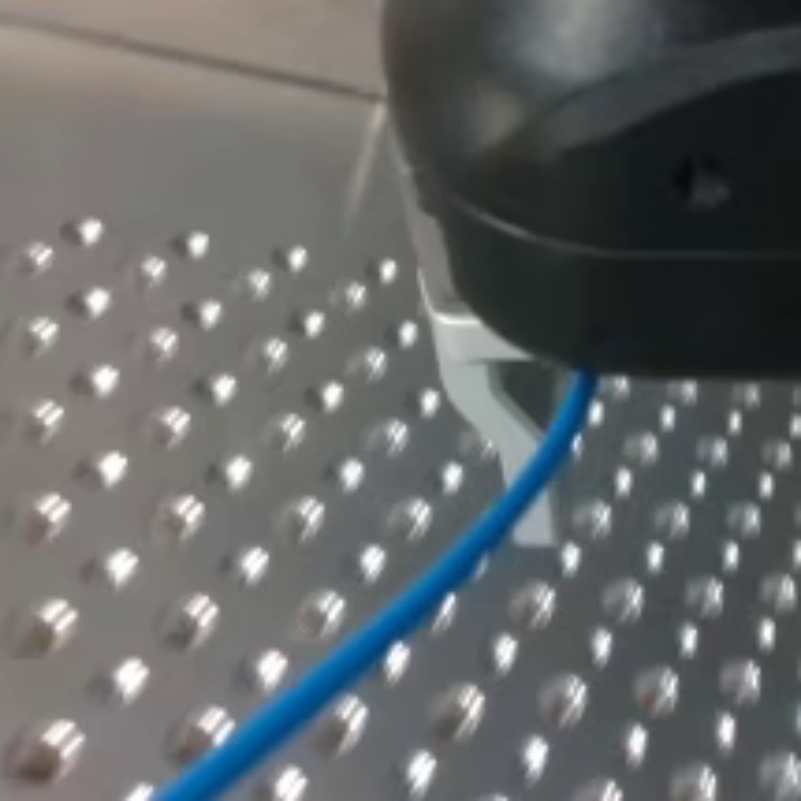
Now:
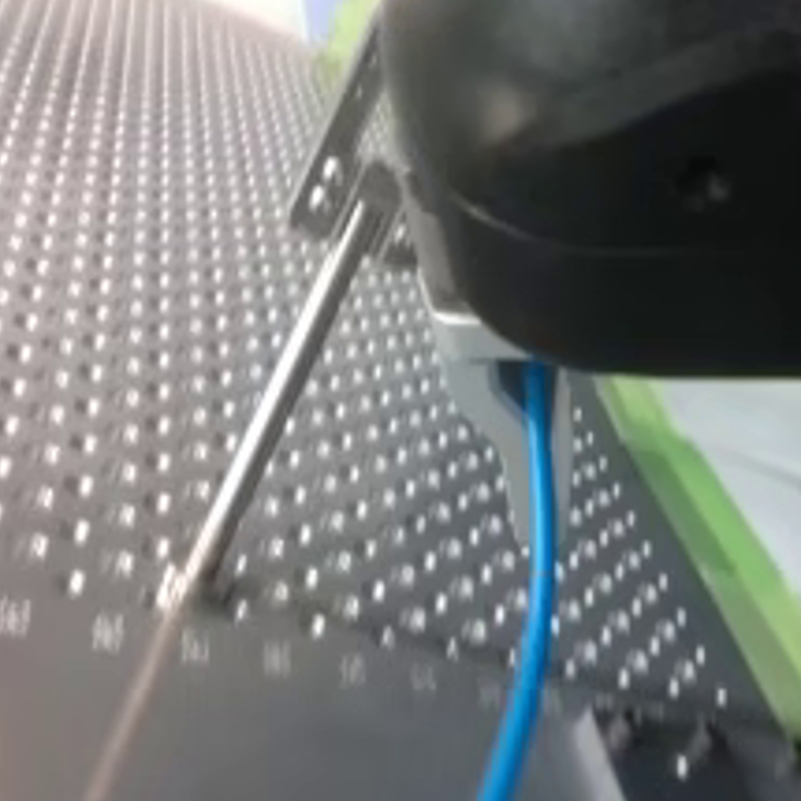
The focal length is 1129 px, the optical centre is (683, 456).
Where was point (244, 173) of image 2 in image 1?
out of view
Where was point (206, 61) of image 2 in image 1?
out of view
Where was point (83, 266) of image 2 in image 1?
out of view
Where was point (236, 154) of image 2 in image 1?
out of view
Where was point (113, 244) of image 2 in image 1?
out of view
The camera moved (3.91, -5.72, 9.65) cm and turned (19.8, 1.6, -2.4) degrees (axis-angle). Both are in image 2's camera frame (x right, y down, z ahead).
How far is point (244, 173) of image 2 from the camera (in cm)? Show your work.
Same point in image 1: out of view, so can't triangulate
Depth by eye ≈ 55.5 cm
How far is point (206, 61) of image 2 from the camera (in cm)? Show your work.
Same point in image 1: out of view, so can't triangulate
Depth by eye ≈ 67.4 cm
